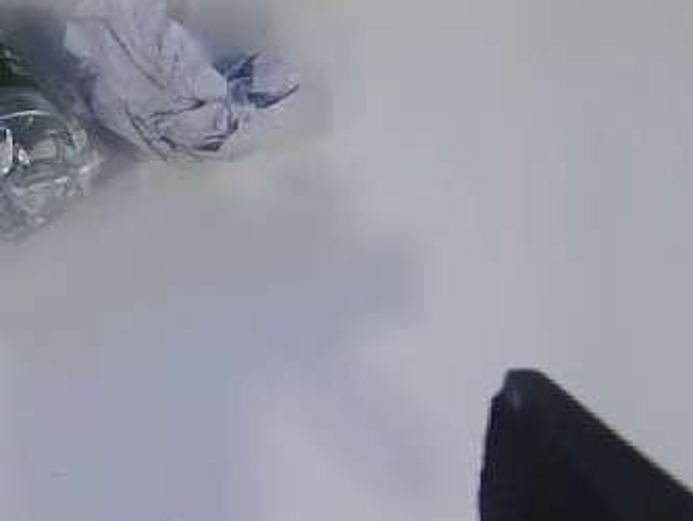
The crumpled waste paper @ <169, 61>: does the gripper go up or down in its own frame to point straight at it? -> Down.
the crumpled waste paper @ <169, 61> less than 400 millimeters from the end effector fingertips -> Yep.
